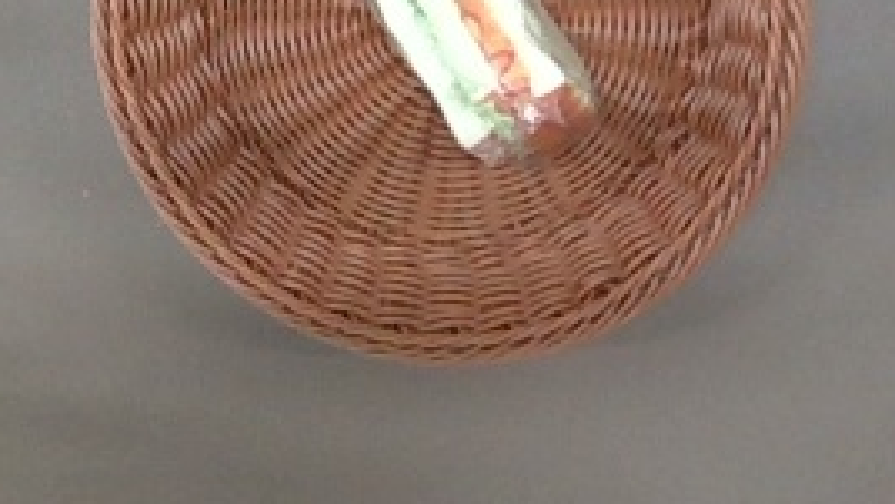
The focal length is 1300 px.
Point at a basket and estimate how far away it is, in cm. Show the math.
Pixel: (288, 145)
Edges: (95, 5), (806, 5)
Size in pixels = 806 - 95 = 711 px
Actual size ≈ 29.0 cm
Distance from the camera = focal length · actual size / size in pixels = 1300 · 29.0 / 711 = 53.0 cm
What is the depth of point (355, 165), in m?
0.585
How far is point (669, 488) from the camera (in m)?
0.625
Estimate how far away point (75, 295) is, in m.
0.616
